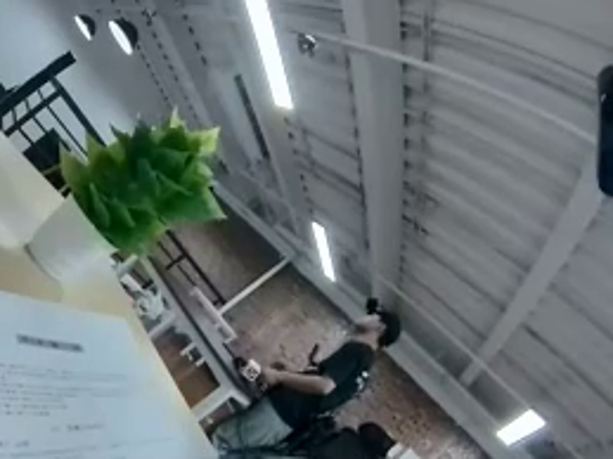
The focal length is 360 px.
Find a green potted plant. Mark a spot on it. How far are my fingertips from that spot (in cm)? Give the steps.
Where the fingertips would meet: at (284, 447), depth: about 11.0 cm
Green potted plant: at (143, 185), depth: about 45.2 cm
Forward = object depth - fingertip depth = 45.2 - 11.0 = 34.2 cm
Right of the fingertips: about -16.3 cm
Down from the fingertips: about -18.2 cm
Total distance = sqrt(forward^2 + right^2 + down^2) = sqrt(34.2^2 + (-16.3)^2 + (-18.2)^2) = 42.0 cm
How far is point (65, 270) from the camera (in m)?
0.460
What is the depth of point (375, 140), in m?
2.625
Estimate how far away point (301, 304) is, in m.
4.781
